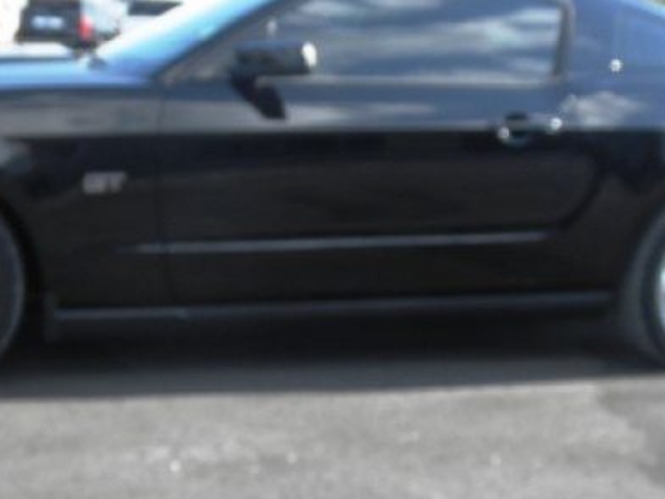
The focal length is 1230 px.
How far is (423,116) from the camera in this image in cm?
420

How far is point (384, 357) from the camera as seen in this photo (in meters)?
4.63

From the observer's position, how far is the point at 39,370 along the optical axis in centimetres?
428

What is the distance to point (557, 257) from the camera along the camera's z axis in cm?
441

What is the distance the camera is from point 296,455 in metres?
3.62

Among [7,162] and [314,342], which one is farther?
[314,342]

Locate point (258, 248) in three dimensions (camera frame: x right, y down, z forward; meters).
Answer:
(-0.25, 0.00, 4.11)

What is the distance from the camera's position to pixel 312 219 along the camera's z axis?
163 inches

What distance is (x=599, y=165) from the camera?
4.38 meters

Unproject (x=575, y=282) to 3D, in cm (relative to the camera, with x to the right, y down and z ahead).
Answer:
(88, 12, 447)

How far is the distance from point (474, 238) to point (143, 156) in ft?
3.89

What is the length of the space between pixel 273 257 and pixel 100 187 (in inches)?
24.5

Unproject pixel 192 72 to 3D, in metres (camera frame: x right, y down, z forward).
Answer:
(-0.46, -0.59, 4.06)

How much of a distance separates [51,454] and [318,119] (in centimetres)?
140

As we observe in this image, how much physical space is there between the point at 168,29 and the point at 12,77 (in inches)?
26.1

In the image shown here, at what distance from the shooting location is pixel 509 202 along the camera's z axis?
4319 mm

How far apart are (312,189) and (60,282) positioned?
0.89m

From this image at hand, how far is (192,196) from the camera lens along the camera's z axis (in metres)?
4.02

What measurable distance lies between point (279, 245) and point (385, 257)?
38cm

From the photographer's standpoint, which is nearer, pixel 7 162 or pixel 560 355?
pixel 7 162
